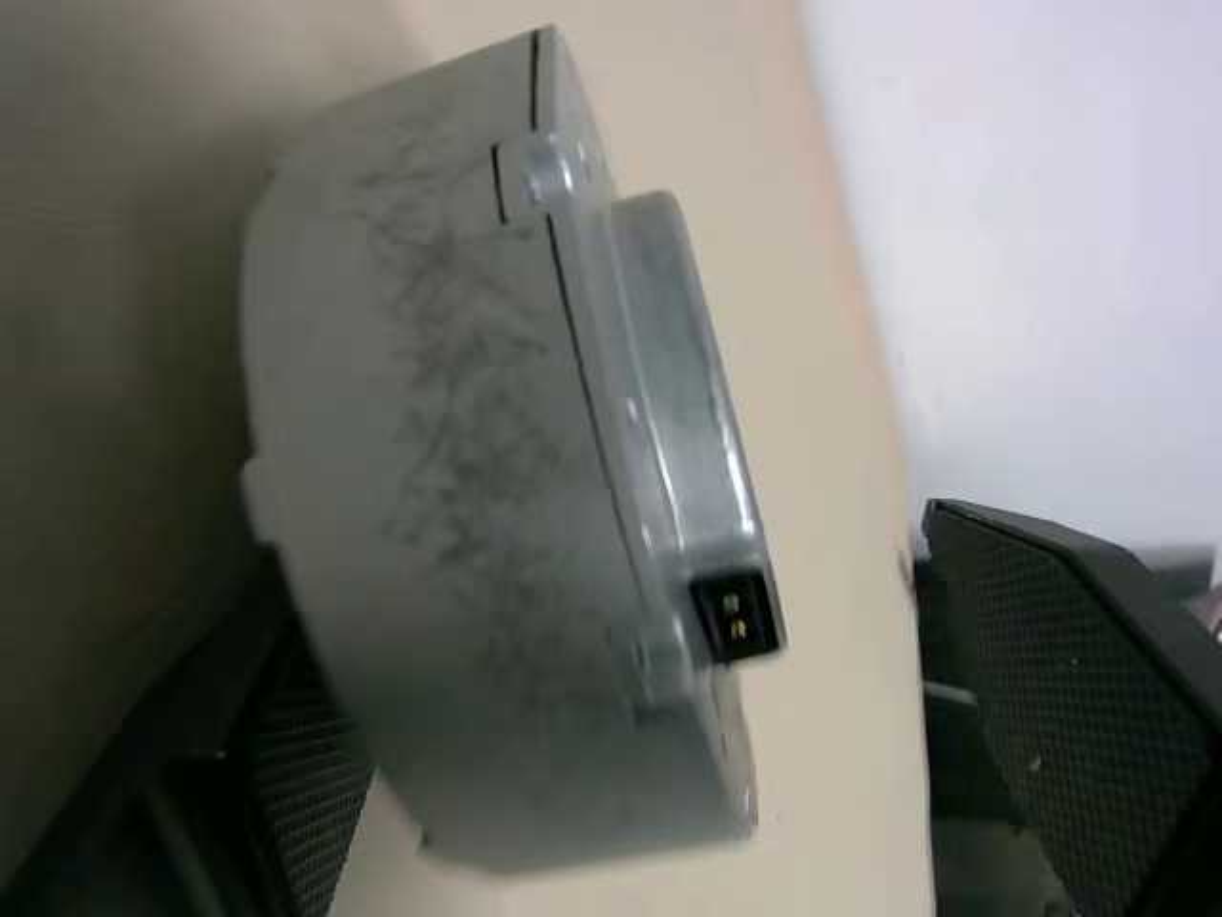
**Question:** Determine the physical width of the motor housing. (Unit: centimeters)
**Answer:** About 4.1 cm.

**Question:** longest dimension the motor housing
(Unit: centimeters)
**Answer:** It comes to about 8.0 cm.

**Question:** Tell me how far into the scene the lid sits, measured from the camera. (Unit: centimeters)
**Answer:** About 6.4 cm from the camera.

